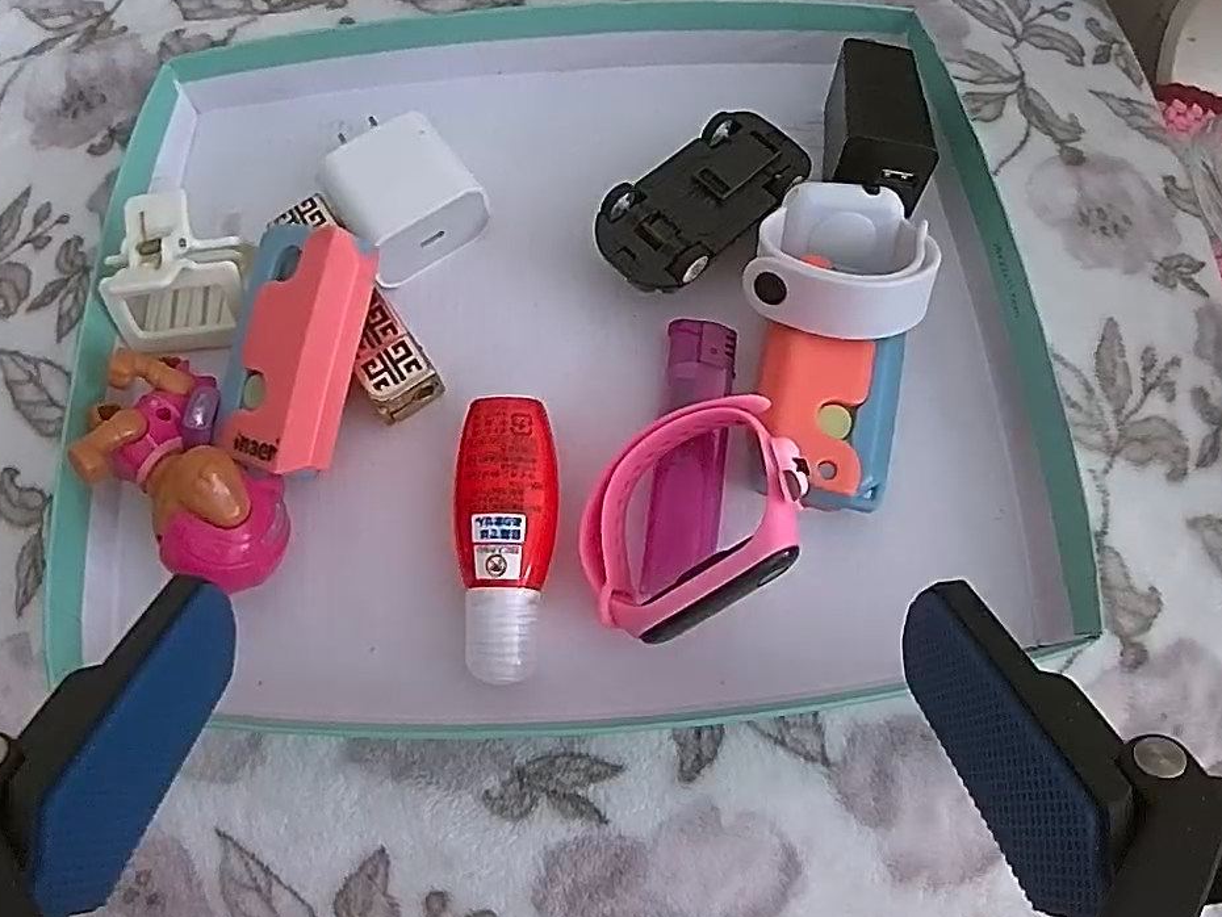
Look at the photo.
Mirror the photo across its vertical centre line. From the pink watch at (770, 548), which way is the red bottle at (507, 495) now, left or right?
right
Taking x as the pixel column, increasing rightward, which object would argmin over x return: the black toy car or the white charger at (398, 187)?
the white charger
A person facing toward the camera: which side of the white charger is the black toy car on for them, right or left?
left
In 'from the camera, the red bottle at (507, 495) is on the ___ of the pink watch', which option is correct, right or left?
left
